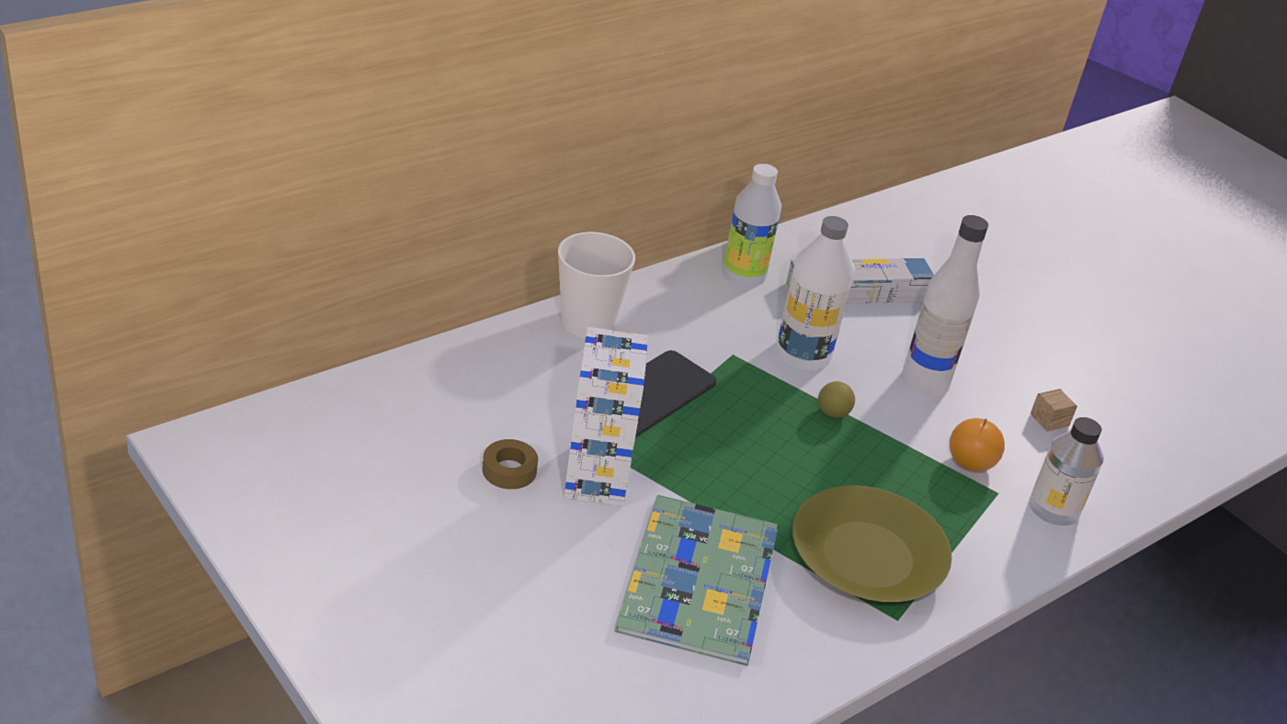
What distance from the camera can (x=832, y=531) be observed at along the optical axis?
159.8 centimetres

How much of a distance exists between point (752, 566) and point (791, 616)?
6.6 centimetres

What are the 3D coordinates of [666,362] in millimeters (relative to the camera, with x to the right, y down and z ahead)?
(27, 1, 1780)

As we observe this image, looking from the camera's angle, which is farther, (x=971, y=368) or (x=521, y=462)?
(x=971, y=368)

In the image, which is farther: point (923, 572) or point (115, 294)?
point (115, 294)

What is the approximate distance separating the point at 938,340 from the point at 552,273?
2.034 ft

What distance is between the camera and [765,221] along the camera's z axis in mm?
1878

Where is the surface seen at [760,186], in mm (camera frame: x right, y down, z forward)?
(145, -216, 1864)

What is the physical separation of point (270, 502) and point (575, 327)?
0.443m

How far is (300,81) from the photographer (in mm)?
1700

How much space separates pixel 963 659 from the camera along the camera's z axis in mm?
2342

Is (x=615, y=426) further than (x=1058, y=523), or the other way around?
(x=1058, y=523)

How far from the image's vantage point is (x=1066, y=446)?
1612mm

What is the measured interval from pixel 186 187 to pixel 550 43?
19.29 inches

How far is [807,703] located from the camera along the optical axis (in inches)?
55.81

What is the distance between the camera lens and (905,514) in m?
1.616

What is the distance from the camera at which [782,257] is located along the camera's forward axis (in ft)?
6.569
